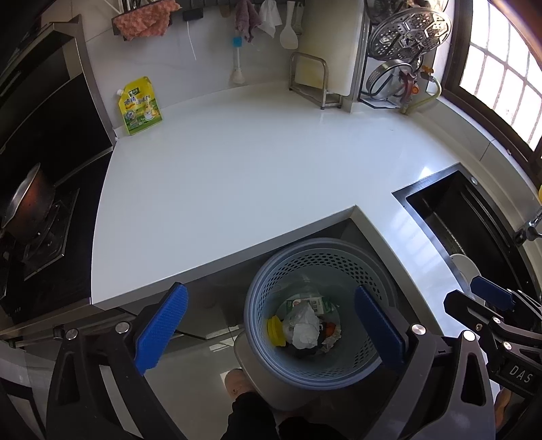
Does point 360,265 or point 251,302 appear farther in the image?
point 360,265

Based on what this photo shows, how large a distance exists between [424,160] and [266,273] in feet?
1.682

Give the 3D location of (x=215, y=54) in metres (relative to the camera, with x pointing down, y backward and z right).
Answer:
(-0.558, -0.482, -0.180)

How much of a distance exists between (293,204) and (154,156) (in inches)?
14.49

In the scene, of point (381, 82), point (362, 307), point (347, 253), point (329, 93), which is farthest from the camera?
point (329, 93)

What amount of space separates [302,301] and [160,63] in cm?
84.1

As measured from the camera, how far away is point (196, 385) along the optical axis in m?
0.748

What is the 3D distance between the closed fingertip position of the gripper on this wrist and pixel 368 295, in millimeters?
62

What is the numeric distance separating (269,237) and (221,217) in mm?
86

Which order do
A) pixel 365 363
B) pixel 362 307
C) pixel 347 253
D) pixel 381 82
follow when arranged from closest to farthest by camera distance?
1. pixel 362 307
2. pixel 365 363
3. pixel 347 253
4. pixel 381 82

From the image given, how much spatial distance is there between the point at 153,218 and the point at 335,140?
1.425 ft

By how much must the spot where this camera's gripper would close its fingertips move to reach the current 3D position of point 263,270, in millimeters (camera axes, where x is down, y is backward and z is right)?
(40, -211, -13)

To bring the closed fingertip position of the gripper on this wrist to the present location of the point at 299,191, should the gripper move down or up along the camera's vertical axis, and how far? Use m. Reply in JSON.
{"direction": "up", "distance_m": 0.095}

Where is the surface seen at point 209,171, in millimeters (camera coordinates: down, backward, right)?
(-110, -391, -122)

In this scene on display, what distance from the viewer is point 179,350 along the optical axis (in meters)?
0.844

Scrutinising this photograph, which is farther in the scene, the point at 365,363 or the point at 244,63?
the point at 244,63

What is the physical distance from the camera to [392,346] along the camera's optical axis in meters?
0.064

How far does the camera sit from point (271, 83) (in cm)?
64.6

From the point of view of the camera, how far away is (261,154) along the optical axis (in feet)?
1.377

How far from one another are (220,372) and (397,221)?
982 millimetres

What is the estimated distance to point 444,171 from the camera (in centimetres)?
41.8

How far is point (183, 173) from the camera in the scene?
1.281 feet

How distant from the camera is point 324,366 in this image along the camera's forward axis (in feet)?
1.169

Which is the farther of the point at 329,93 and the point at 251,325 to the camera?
the point at 329,93

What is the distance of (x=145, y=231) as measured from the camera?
31.0 cm

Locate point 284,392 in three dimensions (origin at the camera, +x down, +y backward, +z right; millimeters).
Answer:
(439, -420, 36)

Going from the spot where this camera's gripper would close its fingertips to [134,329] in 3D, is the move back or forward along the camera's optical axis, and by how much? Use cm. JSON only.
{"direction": "back", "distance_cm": 6.7}
